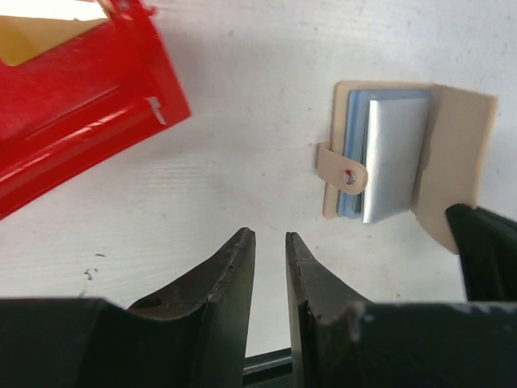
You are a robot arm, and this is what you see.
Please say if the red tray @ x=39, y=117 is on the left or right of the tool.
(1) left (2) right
(1) left
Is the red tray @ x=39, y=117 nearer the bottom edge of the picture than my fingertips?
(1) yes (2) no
(2) no
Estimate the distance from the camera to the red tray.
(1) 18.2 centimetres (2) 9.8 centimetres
(1) 18.2 centimetres
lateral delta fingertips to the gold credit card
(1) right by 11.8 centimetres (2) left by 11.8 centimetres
(2) left by 11.8 centimetres
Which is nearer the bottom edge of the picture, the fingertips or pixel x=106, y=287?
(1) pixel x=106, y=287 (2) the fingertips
(1) pixel x=106, y=287
